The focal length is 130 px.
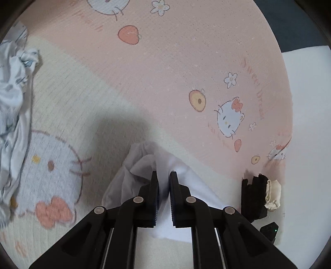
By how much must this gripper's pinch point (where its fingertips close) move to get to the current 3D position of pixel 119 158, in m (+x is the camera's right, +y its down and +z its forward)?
(-0.062, -0.009, 0.036)

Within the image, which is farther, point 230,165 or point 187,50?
point 230,165

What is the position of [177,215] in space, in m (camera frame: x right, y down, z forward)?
(0.008, 0.047, 0.068)

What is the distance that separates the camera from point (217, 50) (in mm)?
269

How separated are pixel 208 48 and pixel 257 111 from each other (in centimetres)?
34.0

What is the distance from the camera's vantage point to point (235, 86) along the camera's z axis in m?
0.350

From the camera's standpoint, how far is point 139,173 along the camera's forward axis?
5.82 inches

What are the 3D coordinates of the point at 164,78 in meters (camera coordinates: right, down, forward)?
(0.001, -0.156, 0.294)

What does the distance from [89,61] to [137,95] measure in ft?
0.385

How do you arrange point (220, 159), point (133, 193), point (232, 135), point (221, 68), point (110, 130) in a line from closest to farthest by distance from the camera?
point (133, 193)
point (110, 130)
point (221, 68)
point (220, 159)
point (232, 135)

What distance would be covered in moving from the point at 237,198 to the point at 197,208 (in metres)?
0.501

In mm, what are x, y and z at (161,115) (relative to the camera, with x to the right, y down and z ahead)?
(-6, -48, 252)

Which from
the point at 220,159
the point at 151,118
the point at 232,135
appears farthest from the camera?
the point at 232,135

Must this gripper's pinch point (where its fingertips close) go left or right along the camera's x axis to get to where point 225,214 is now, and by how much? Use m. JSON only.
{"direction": "right", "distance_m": 0.036}

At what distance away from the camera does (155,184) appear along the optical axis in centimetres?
9.7

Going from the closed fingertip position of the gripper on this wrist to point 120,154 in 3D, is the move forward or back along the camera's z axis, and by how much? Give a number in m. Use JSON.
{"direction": "forward", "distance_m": 0.039}

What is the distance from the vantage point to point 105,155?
15.3 cm

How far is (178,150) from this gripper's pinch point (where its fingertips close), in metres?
0.129

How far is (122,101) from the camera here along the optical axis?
19.7 cm

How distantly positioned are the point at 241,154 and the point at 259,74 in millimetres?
396

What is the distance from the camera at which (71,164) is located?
11.8cm

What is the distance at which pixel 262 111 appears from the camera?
0.414 meters

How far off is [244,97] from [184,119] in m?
0.277

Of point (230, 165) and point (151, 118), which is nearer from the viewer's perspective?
point (151, 118)

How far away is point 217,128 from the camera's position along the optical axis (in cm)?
42.5

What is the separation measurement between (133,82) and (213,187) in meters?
0.327

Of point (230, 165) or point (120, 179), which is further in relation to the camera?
point (230, 165)
